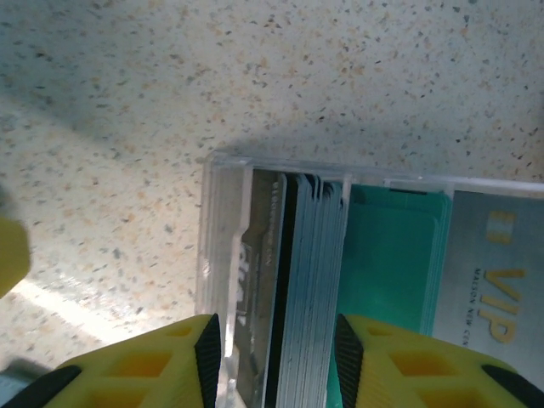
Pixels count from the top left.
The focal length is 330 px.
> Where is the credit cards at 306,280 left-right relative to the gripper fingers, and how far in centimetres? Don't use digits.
One centimetre right
